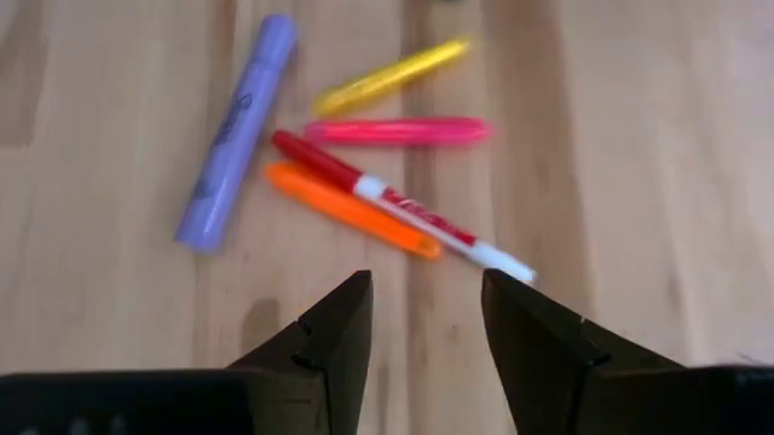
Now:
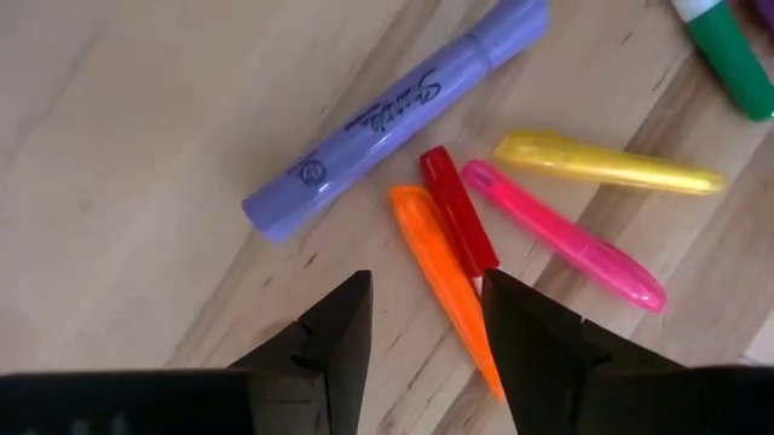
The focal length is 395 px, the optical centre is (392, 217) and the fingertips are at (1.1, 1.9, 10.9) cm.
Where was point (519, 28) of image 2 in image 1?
[279, 36]
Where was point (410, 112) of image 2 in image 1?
[243, 118]
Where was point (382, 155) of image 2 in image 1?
[247, 155]
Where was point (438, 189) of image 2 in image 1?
[295, 155]
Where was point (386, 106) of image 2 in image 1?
[226, 124]
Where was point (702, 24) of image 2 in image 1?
out of view
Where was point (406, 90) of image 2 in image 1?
[232, 108]
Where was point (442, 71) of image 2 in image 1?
[247, 86]
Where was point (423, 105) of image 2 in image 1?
[249, 110]
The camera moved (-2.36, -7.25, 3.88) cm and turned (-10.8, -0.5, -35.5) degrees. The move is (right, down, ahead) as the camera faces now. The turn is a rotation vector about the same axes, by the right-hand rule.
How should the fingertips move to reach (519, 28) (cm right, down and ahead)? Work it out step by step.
In image 1: (279, 36)
Lens distortion: small
Without the rotation = (279, 36) rotated by (10.8, 0.5, 35.5) degrees = (435, -96)
Shift in y = -96 - 28 = -124 px
Pixels from centre = -96 - 217 = -313 px
Depth = (focal length · move down - pixels from centre · move ahead) / shift = (395 · (-7.25) - (-313) · 3.88) / (-124) = (-2863.75 - (-1214.44)) / (-124) = -1649.31 / (-124) = 13.3 cm
Right of the camera = (x - centre x) · depth / focal length = (519 - 392) · 13.3 / 395 = 4.3 cm
Down from the camera = (y - centre y) · depth / focal length = (28 - 217) · 13.3 / 395 = -6.4 cm
From the fingertips = (right, down, depth) - fingertips = (4.3, -6.4, 13.3) - (1.1, 1.9, 10.9) = (3.2, -8.3, 2.4) cm
Between the fingers? no
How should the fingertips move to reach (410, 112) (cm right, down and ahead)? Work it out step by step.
In image 1: (243, 118)
Lens distortion: small
Without the rotation = (243, 118) rotated by (10.8, 0.5, 35.5) degrees = (350, -37)
Shift in y = -37 - 112 = -149 px
Pixels from centre = -37 - 217 = -254 px
Depth = (focal length · move down - pixels from centre · move ahead) / shift = (395 · (-7.25) - (-254) · 3.88) / (-149) = (-2863.75 - (-985.52)) / (-149) = -1878.23 / (-149) = 12.6 cm
Right of the camera = (x - centre x) · depth / focal length = (410 - 392) · 12.6 / 395 = 0.6 cm
Down from the camera = (y - centre y) · depth / focal length = (112 - 217) · 12.6 / 395 = -3.3 cm
From the fingertips = (right, down, depth) - fingertips = (0.6, -3.3, 12.6) - (1.1, 1.9, 10.9) = (-0.5, -5.2, 1.7) cm
Between the fingers? no
